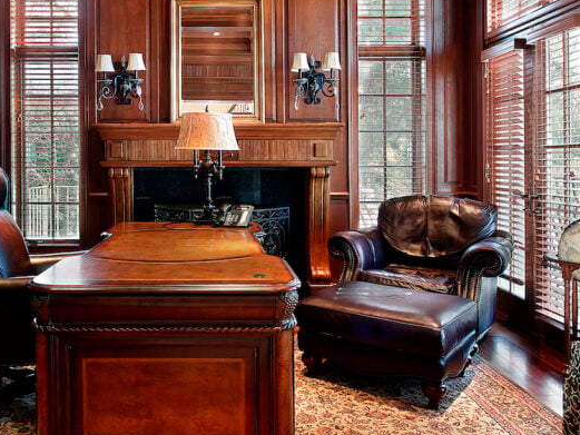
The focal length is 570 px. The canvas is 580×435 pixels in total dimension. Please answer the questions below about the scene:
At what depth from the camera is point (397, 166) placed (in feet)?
16.3

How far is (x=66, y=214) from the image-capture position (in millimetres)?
4550

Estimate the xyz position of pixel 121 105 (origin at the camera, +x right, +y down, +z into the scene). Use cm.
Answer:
(-138, -92, 442)

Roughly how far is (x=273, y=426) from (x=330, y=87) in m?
3.29

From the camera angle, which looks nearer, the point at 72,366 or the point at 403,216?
the point at 72,366

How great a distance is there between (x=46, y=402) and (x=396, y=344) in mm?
1646

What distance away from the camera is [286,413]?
1.91 meters

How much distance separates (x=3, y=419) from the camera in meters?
2.51

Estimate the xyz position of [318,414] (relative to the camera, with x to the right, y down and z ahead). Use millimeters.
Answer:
(116, 903, 2758)

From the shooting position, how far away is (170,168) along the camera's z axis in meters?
4.55

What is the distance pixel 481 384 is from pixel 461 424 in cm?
54

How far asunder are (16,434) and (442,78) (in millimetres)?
4067

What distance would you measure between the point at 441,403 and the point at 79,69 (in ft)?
11.6

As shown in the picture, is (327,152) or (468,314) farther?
(327,152)

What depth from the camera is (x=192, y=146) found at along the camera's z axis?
286 cm

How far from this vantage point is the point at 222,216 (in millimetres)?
3332

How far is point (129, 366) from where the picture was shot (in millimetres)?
1852

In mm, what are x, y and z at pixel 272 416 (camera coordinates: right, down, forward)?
(-68, 638, 1903)

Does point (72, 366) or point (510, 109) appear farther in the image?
point (510, 109)

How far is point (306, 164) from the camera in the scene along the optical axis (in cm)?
454

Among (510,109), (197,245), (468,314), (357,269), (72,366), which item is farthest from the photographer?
(510,109)

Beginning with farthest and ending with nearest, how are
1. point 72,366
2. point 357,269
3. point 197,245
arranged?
point 357,269 → point 197,245 → point 72,366

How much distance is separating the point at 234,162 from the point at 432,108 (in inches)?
68.9
